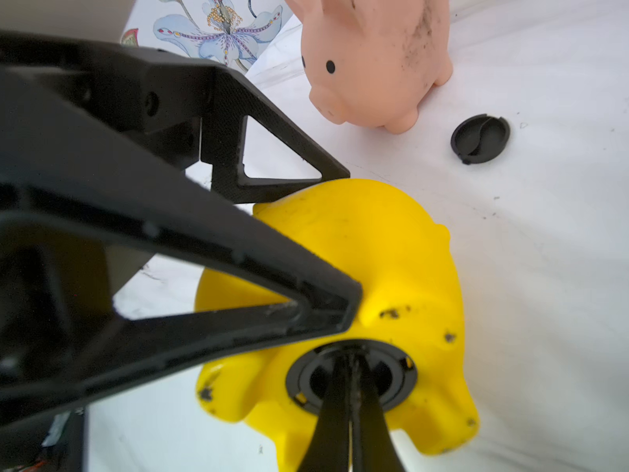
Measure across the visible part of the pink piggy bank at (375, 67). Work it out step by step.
Physical size ≈ 12.1 cm
Edge pixels: (304, 67), (453, 67)
Apparent size = 453 − 304 = 149 px
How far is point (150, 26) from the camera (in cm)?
44.8
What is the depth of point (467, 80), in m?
0.212
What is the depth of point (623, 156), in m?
0.136
